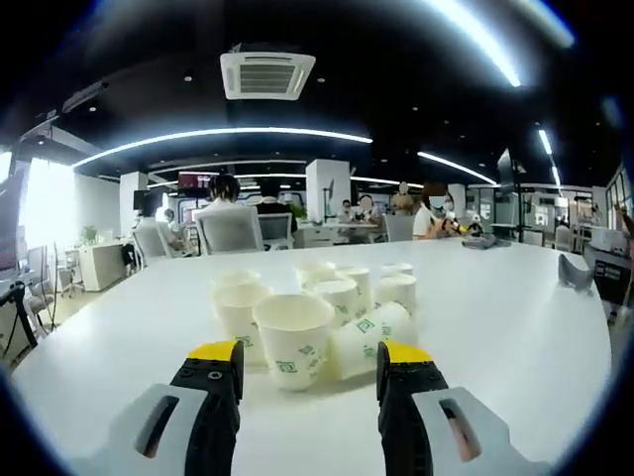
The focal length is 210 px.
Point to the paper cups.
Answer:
(314,314)

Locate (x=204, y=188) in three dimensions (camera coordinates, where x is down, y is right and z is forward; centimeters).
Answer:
(-80.5, -149.2, 248.7)

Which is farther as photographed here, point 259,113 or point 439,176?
point 439,176

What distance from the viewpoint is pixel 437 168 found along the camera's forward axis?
4.925 meters

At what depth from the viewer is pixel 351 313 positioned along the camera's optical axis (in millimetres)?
224

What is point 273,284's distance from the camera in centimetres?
50.8

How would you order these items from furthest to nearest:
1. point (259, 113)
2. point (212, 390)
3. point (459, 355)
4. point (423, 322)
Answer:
point (259, 113) > point (423, 322) > point (459, 355) > point (212, 390)

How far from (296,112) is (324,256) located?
3.106m

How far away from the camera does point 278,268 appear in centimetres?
66.5

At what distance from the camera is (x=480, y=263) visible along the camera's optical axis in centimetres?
59.7

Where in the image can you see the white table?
(495, 327)

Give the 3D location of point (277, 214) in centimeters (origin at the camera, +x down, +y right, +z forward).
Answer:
(-33.6, -36.9, 205.2)

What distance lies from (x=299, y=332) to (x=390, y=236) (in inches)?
68.52

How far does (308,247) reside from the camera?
2.854 m

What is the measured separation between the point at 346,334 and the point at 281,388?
86 mm

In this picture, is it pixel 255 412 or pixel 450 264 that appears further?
pixel 450 264

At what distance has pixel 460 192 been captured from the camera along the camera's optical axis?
4.827 metres

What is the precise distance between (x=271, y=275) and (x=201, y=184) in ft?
8.180

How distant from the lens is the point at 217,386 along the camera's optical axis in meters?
0.065
